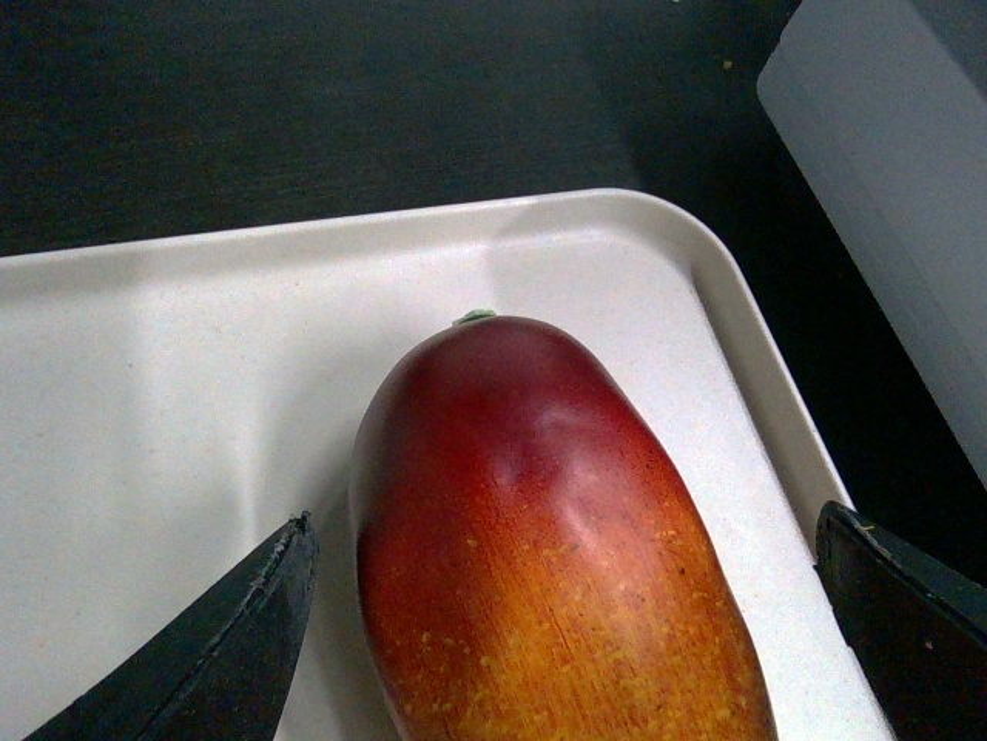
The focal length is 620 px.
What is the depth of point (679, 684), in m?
0.082
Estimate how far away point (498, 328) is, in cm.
11.7
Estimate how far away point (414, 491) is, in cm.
9.4
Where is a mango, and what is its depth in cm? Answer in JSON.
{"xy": [540, 525], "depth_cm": 8.9}
